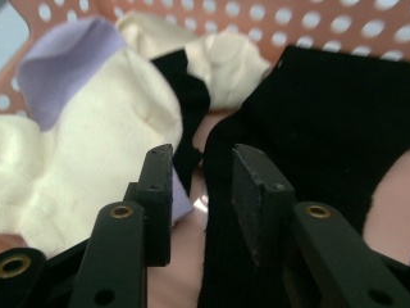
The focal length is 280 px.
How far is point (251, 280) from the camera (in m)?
0.120
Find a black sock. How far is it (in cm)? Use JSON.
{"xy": [320, 129], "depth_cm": 14.3}
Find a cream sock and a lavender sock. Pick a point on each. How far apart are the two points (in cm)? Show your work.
Cream sock: pixel (58, 159), depth ≈ 15.2 cm
Lavender sock: pixel (64, 58), depth ≈ 17.1 cm
Gap across the image ≈ 6.2 cm
Depth gap = 17.1 - 15.2 = 1.9 cm
Distance = √(gap across the image² + depth gap²) = √(6.2² + 1.9²) = 6.5 cm
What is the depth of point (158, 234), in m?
0.075
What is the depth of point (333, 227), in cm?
6.2
